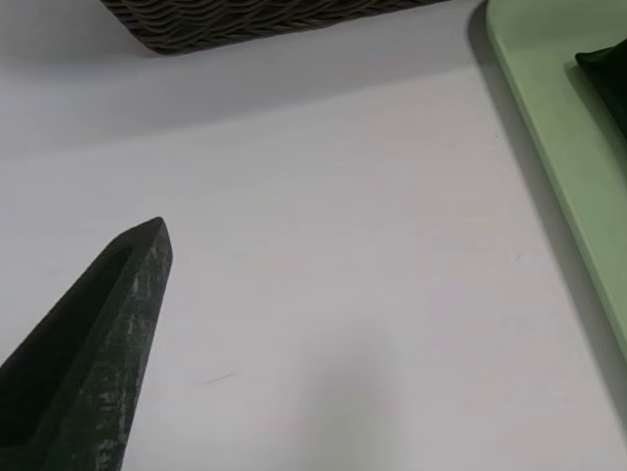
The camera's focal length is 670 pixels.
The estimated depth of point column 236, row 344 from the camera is 26.0 cm.
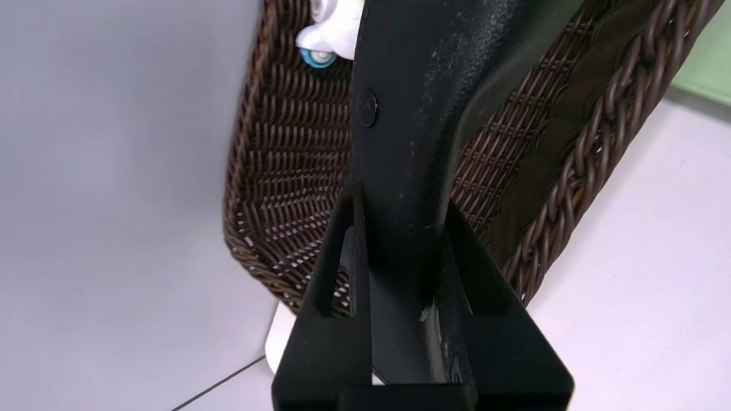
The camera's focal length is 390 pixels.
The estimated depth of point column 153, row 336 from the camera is 31.6 cm.
